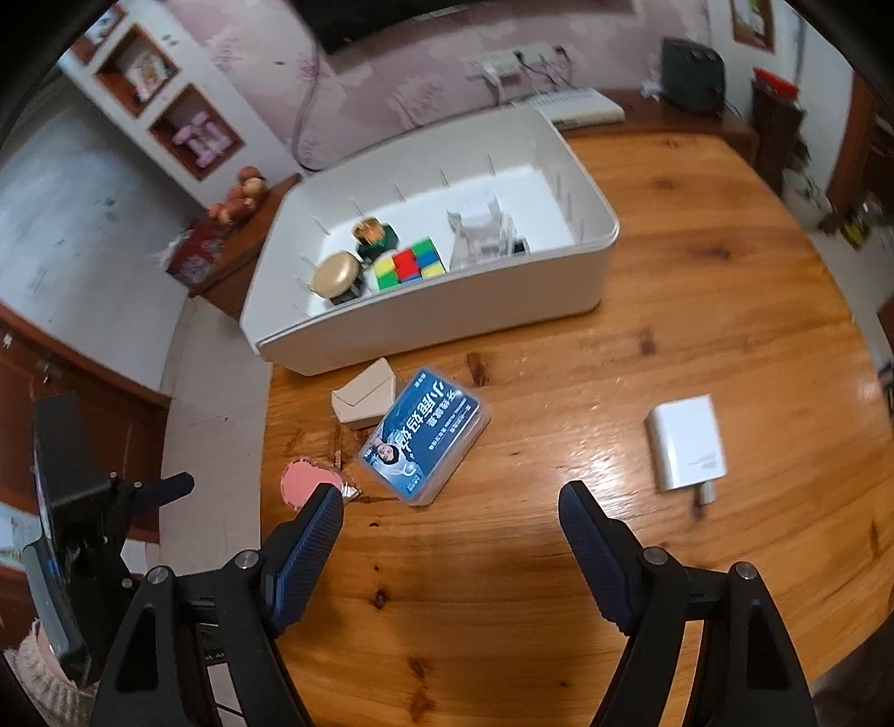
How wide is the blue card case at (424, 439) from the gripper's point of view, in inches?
The blue card case at (424, 439): about 2.3 inches.
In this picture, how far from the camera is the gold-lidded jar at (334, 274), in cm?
Around 30.1 centimeters.
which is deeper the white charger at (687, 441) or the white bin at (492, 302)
The white bin is deeper.
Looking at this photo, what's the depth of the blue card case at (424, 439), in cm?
About 22.0 centimeters from the camera.
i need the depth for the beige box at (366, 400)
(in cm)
About 25.7 centimeters.
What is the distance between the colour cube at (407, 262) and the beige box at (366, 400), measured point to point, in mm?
That's roughly 111 millimeters.
